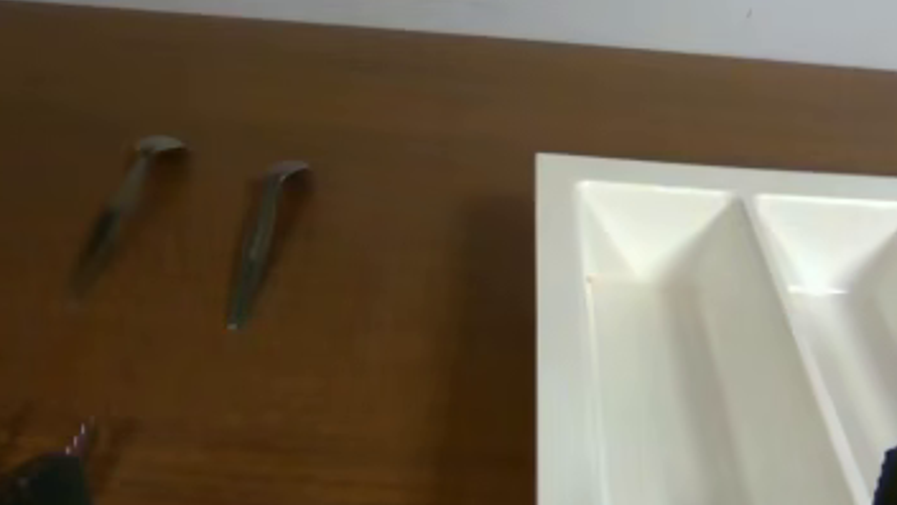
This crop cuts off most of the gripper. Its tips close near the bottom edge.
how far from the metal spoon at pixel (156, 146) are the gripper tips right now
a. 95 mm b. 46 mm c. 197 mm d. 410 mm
d

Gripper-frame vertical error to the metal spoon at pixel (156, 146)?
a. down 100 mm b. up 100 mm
a

